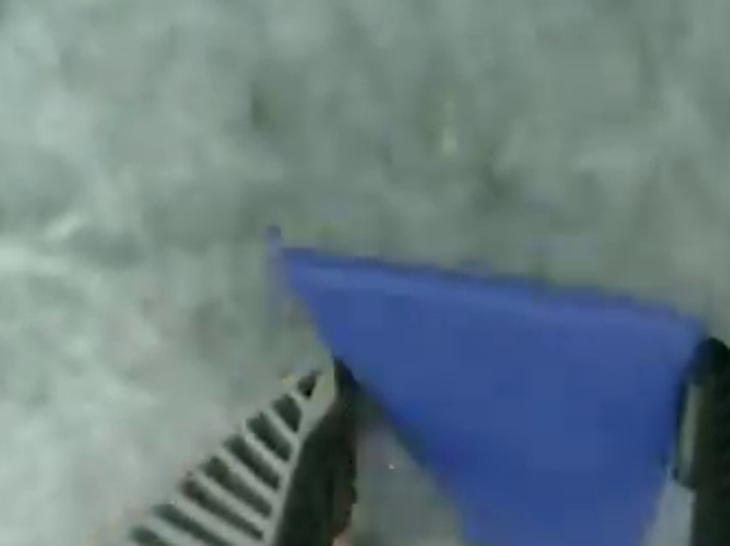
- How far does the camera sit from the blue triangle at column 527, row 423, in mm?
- 116 mm.
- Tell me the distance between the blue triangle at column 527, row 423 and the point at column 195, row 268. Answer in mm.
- 42 mm.
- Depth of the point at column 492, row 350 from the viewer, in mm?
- 114 mm.
